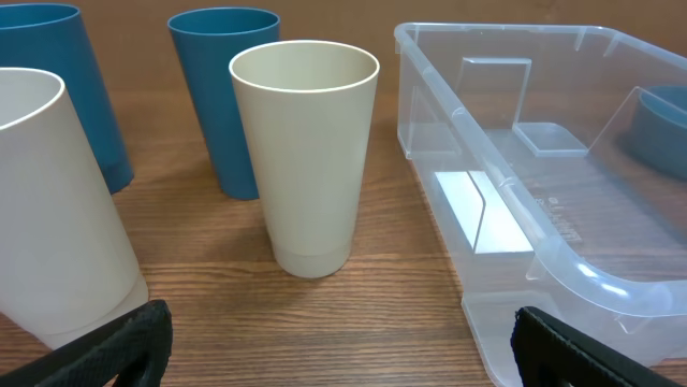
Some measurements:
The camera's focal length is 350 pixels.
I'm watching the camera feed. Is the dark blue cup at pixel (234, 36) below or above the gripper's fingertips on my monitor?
The dark blue cup at pixel (234, 36) appears above the gripper's fingertips in the image.

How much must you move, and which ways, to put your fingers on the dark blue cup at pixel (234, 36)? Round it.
About 0.08 m left, 0.06 m up and 0.21 m forward.

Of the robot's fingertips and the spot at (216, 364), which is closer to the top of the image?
The robot's fingertips are closer to the top edge than the spot at (216, 364).

